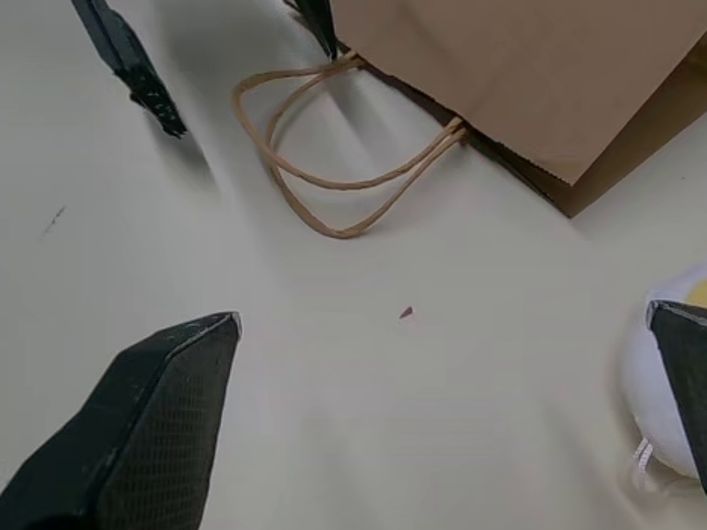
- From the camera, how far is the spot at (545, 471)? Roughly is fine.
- around 186 millimetres
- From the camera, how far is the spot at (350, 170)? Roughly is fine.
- around 261 millimetres
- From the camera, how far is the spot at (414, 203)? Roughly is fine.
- around 248 millimetres
